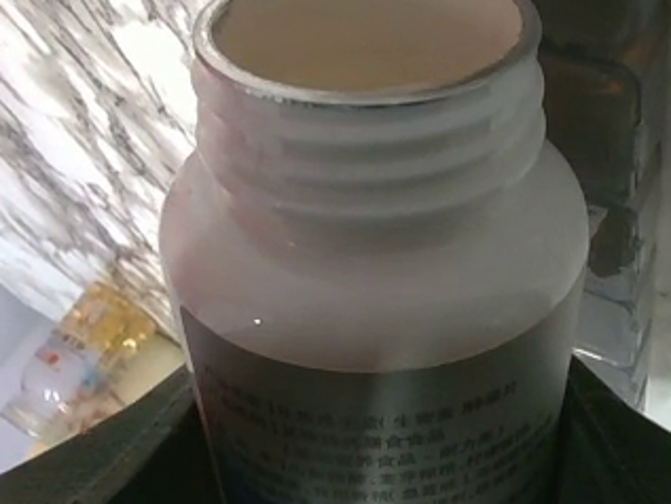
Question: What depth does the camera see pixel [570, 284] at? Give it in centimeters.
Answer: 8.6 centimeters

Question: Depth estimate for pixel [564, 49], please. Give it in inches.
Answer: 4.2 inches

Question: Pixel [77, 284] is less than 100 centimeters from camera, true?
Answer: yes

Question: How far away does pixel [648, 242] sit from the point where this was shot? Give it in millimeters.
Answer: 148 millimeters

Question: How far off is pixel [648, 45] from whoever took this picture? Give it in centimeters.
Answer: 10.5 centimeters

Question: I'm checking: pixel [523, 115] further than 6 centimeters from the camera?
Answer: yes

